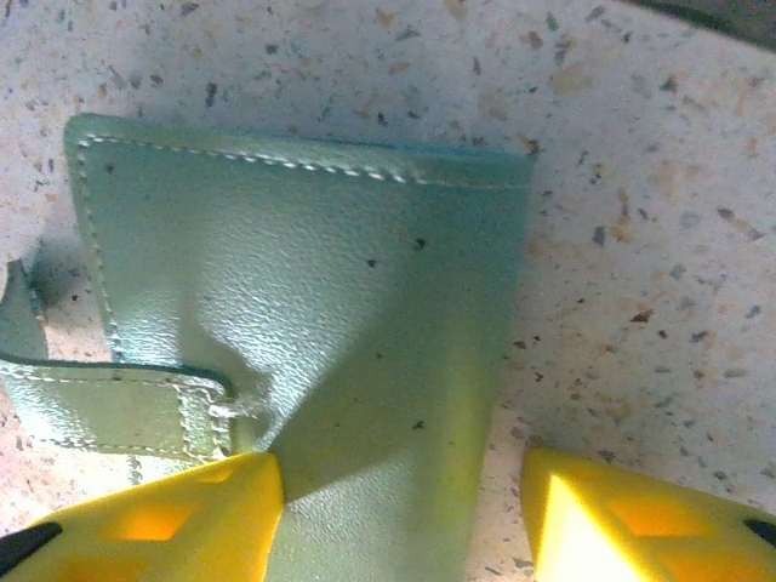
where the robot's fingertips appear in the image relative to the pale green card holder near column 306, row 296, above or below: Below
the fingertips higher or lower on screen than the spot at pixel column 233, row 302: Lower
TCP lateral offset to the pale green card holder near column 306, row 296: Left: 1.4 cm
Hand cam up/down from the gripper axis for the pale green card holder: Up
